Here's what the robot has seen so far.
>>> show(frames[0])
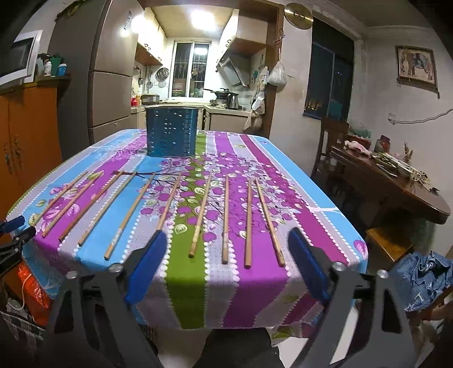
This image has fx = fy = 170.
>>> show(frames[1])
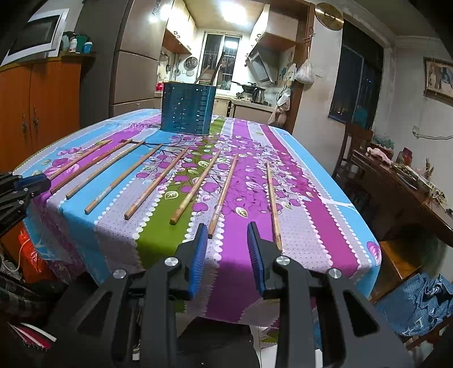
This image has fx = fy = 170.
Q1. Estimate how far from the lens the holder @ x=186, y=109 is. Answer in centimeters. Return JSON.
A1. {"answer_cm": 41.8}

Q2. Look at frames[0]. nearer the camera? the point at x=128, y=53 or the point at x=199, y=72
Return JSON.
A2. {"answer": "point at x=128, y=53"}

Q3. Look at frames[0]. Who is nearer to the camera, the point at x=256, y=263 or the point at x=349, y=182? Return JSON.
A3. {"answer": "point at x=256, y=263"}

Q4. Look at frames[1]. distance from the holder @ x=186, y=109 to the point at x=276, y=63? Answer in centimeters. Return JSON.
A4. {"answer_cm": 230.5}

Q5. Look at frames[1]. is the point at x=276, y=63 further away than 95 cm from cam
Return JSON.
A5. {"answer": true}

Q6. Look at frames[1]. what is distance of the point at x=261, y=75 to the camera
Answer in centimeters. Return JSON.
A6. {"answer_cm": 233.4}

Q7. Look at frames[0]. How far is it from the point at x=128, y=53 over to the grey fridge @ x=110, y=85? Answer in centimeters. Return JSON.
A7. {"answer_cm": 36.9}

